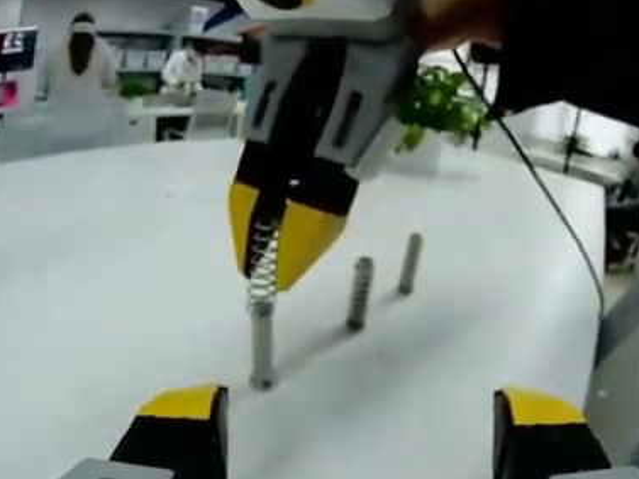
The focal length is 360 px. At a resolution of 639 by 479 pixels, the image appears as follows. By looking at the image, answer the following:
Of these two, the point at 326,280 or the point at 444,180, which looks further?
the point at 444,180

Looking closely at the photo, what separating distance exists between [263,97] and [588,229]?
762mm

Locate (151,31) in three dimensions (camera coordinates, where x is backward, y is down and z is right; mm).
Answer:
(-3850, -2708, -2356)

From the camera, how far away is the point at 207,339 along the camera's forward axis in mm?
249

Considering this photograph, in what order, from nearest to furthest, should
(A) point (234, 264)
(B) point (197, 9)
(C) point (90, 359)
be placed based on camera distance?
(C) point (90, 359) → (A) point (234, 264) → (B) point (197, 9)

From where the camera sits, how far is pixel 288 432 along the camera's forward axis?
0.181m

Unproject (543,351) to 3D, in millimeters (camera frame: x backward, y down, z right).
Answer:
(-253, 99, 187)

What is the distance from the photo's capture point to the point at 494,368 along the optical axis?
9.28 inches

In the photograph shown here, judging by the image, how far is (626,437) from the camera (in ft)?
0.458

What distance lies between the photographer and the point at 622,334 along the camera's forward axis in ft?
0.787

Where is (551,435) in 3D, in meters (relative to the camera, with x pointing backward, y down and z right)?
(-0.068, 0.053, 0.058)

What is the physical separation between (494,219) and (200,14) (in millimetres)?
5038

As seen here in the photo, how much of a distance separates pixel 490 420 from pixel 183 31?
5.251m

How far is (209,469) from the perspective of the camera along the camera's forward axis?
7.3 centimetres

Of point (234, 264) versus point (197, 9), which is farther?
point (197, 9)

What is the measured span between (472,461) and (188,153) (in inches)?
39.09

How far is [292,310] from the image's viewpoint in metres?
0.297

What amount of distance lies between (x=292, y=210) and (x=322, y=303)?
16.3 centimetres

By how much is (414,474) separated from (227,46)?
5.073 m

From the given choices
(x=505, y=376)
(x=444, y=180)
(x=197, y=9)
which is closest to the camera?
(x=505, y=376)

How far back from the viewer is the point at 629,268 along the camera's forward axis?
2.181 metres

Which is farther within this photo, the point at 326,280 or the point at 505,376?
the point at 326,280

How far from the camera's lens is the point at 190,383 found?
206mm
